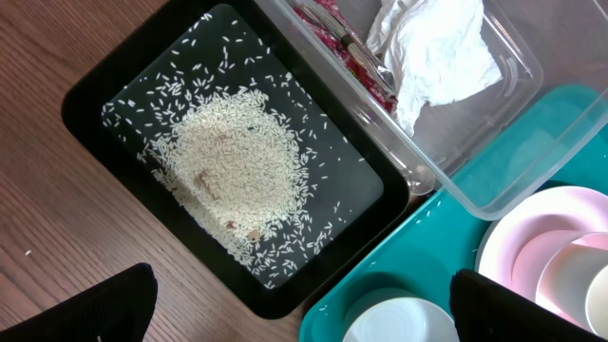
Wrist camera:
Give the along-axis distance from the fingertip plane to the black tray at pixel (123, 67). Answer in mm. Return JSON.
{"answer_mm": 218}
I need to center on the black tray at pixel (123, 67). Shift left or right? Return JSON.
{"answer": "left"}
